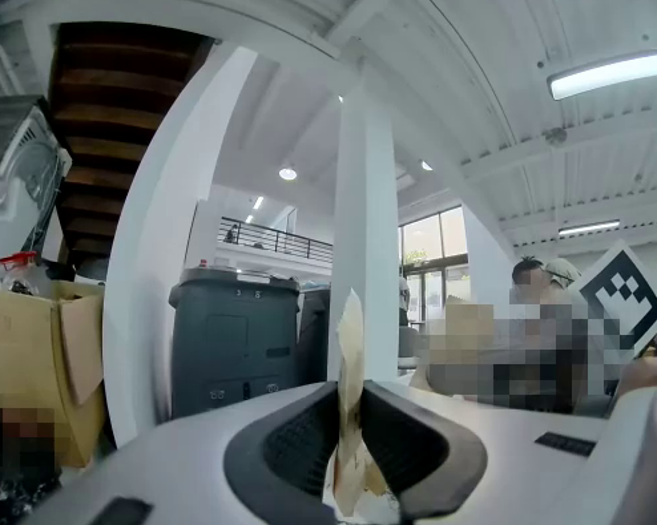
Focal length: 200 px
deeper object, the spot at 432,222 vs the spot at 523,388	spot at 432,222
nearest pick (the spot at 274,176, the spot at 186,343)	spot at 186,343
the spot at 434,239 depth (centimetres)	578.5
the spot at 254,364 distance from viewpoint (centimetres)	72.9
